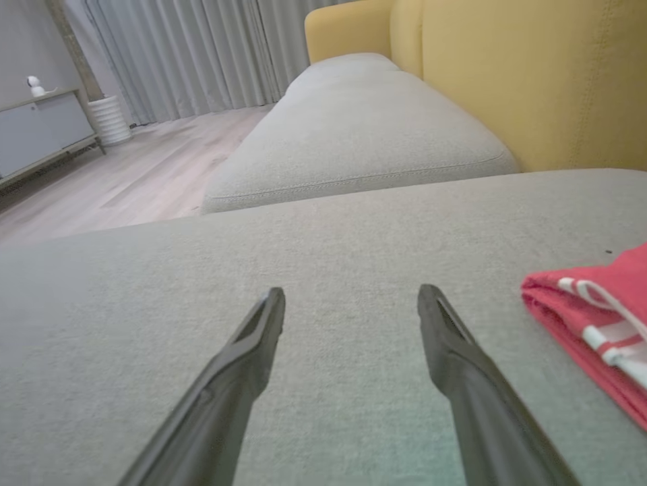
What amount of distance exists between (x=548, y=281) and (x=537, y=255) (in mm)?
72

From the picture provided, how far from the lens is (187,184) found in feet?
5.724

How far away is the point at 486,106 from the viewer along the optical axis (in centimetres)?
72.1

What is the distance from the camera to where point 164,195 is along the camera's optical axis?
1681 mm

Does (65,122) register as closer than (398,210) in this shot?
No

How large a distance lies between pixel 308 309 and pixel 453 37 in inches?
39.23

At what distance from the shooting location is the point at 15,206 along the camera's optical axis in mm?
2005

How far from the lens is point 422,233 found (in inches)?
10.72

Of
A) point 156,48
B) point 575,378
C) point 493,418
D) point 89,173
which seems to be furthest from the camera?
point 156,48

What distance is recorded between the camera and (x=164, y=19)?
10.643 ft

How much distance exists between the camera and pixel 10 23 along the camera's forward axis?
7.943ft

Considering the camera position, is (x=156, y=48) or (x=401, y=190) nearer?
(x=401, y=190)

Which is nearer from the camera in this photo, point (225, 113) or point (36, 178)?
point (36, 178)

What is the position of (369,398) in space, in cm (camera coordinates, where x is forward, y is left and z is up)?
(15.5, -2.2, -7.6)

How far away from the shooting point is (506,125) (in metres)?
0.624

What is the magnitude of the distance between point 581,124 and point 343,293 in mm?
465

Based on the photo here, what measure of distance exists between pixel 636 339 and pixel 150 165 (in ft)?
8.086

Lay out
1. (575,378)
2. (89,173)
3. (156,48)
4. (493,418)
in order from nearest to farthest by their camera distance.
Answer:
(493,418), (575,378), (89,173), (156,48)

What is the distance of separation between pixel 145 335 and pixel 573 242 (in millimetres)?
305

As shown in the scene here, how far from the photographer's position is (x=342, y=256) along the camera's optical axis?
0.258 metres

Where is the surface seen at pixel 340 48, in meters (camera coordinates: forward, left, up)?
(2.474, -0.122, 1.381)

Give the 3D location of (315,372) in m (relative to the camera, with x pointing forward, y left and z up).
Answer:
(0.173, 0.004, -0.069)

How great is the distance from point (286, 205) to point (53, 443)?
28.6 cm
